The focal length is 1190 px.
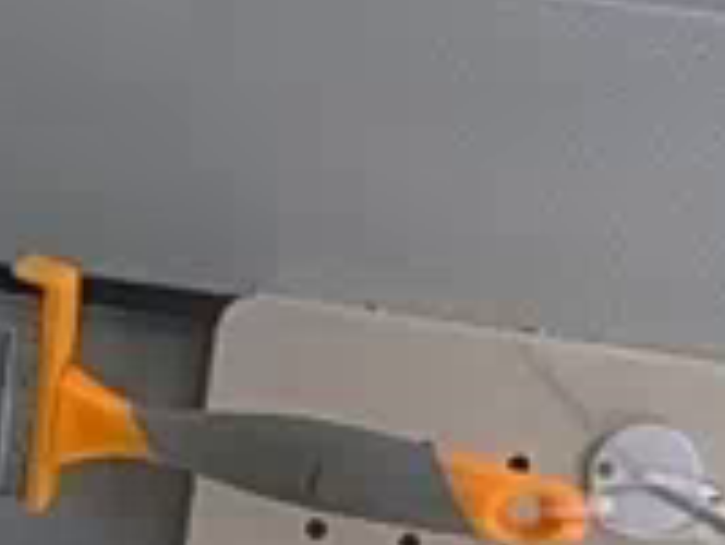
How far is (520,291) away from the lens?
0.394 meters

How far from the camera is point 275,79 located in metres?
0.393

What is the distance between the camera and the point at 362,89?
0.394 m

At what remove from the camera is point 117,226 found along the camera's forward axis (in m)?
0.387

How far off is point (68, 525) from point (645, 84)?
236mm

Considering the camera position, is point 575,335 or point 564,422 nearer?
point 564,422

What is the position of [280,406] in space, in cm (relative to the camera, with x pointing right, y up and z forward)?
(-2.5, -4.1, 35.9)

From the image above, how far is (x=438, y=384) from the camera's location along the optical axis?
360mm

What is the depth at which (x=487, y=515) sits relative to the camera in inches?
11.49

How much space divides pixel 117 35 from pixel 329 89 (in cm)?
7.2

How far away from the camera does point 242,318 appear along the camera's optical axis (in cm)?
35.9

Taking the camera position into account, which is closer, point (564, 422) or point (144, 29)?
point (564, 422)

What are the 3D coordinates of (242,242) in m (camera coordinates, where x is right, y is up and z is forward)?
(-0.040, 0.009, 0.389)

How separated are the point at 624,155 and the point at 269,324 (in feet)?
0.423

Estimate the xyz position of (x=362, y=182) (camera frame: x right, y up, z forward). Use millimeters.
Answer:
(-1, 28, 393)

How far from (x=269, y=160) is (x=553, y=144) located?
0.091 meters

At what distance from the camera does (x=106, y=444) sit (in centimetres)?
29.1

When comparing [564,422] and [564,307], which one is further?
[564,307]

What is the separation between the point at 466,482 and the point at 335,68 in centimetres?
15.9

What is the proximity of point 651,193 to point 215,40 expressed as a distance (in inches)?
5.86

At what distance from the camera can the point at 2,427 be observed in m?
0.285
